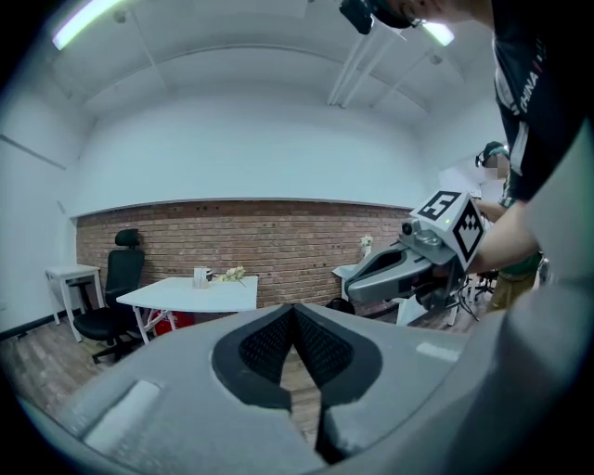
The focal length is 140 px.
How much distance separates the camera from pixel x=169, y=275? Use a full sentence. The distance between the lens and pixel x=169, y=275 is 106.6 centimetres.
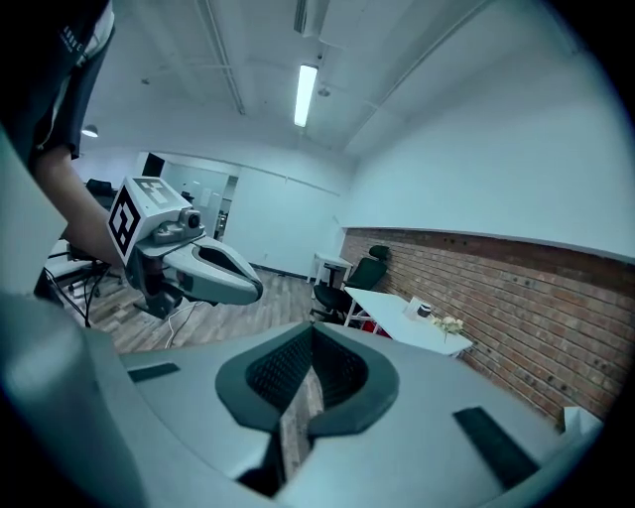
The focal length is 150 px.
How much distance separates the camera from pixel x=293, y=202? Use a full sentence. The distance between the lens and pixel x=293, y=202 is 318.2 centimetres.
